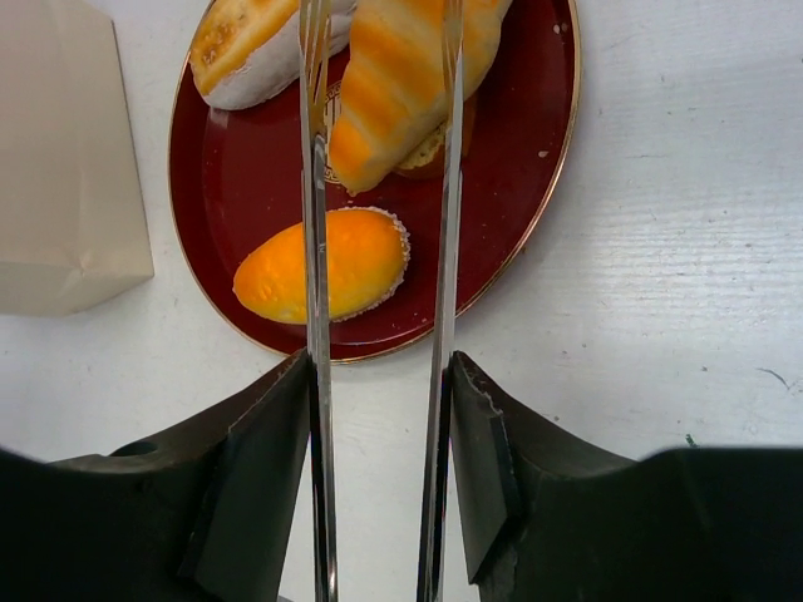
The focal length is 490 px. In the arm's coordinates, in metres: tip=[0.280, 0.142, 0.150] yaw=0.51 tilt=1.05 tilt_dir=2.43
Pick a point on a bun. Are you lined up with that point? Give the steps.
Bun: at (366, 238)
Going straight down, the gripper lands at: (517, 355)
Gap right in the picture ~ -0.060 m
Gap up in the picture ~ 0.059 m
Picture right, in the arm's axes = (cos(yaw), sin(yaw)) = (cos(0.51), sin(0.51)) = (0.873, 0.488)
Picture up, in the arm's axes = (-sin(yaw), cos(yaw)) = (-0.488, 0.873)
Move = gap right * picture right + gap up * picture up = -0.060 * (0.873, 0.488) + 0.059 * (-0.488, 0.873) = (-0.081, 0.022) m
Target = tip + move = (0.280, 0.142) + (-0.081, 0.022) = (0.199, 0.164) m
Distance to move = sqrt((-0.081)**2 + 0.022**2) = 0.084 m
Lined up (within 0.02 m)? 0.084 >= 0.02, so no
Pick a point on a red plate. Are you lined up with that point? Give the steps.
Red plate: at (235, 162)
Going straight down, the gripper lands at: (517, 355)
Gap right in the picture ~ -0.214 m
Gap up in the picture ~ 0.142 m
Picture right, in the arm's axes = (cos(yaw), sin(yaw)) = (cos(0.51), sin(0.51)) = (0.873, 0.488)
Picture up, in the arm's axes = (-sin(yaw), cos(yaw)) = (-0.488, 0.873)
Move = gap right * picture right + gap up * picture up = -0.214 * (0.873, 0.488) + 0.142 * (-0.488, 0.873) = (-0.256, 0.020) m
Target = tip + move = (0.280, 0.142) + (-0.256, 0.020) = (0.024, 0.162) m
Distance to move = sqrt((-0.256)**2 + 0.020**2) = 0.257 m
Lined up (within 0.02 m)? 0.257 >= 0.02, so no
